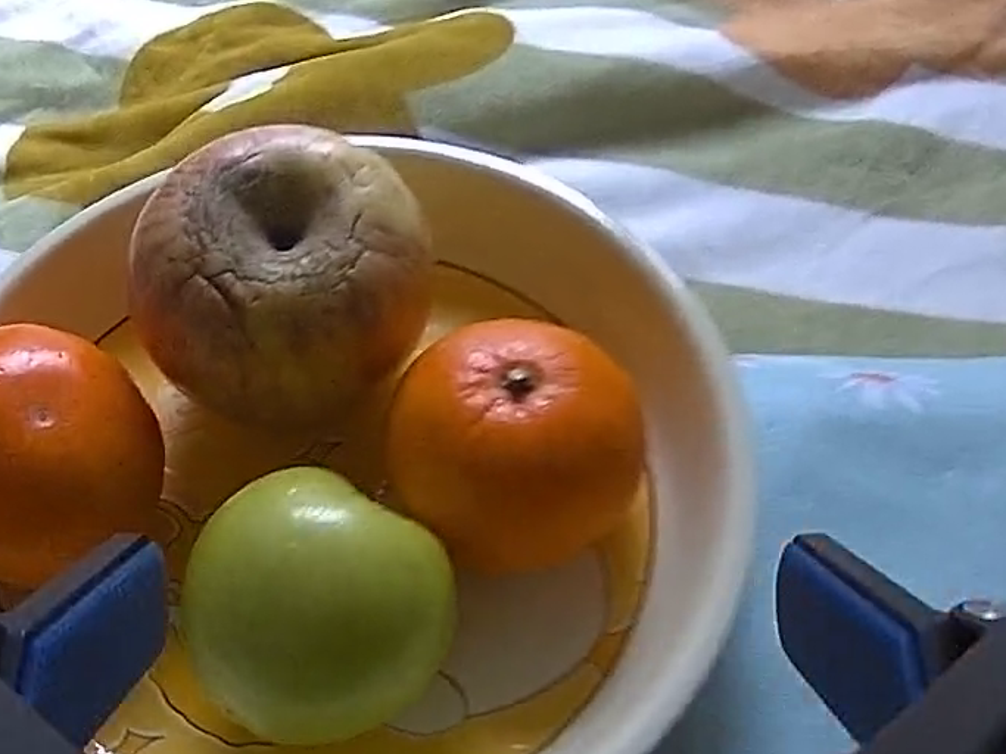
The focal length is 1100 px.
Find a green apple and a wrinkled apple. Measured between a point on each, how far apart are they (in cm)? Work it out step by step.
Green apple: at (318, 604), depth ≈ 19.6 cm
Wrinkled apple: at (277, 295), depth ≈ 23.0 cm
Difference across the image ≈ 5.8 cm
Depth difference = 23.0 - 19.6 = 3.4 cm
Straight-line distance = sqrt(difference across the image^2 + depth difference^2) = sqrt(5.8^2 + 3.4^2) = 6.7 cm
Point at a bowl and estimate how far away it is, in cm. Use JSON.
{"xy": [709, 343], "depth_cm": 24.9}
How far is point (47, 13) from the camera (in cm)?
73.4
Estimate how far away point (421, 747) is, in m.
0.217
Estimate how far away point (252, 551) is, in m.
0.198
